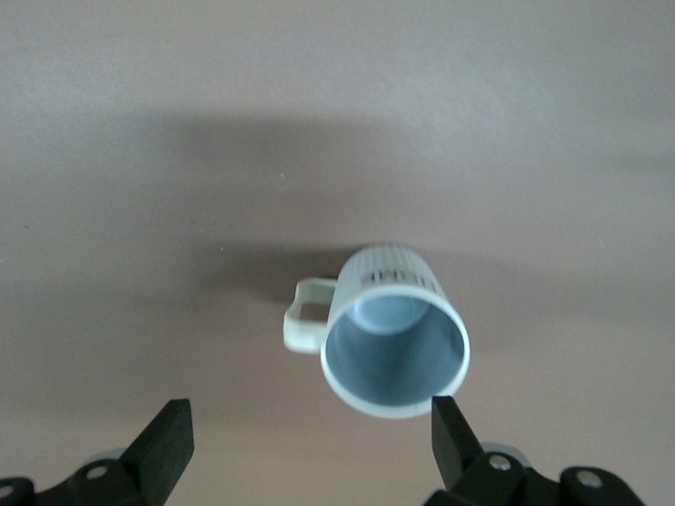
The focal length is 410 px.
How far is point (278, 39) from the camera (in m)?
0.266
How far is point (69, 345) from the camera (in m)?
0.348
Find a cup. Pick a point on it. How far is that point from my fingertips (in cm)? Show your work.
Where the fingertips would meet: at (313, 403), depth ≈ 16.4 cm
Cup: at (392, 339), depth ≈ 31.6 cm
Ahead = object depth - fingertip depth = 31.6 - 16.4 = 15.2 cm
Right of the fingertips ≈ 5.2 cm
Down from the fingertips ≈ 0.6 cm
Total distance = sqrt(ahead^2 + right^2 + down^2) = sqrt(15.2^2 + 5.2^2 + 0.6^2) = 16.1 cm
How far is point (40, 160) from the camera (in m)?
0.300
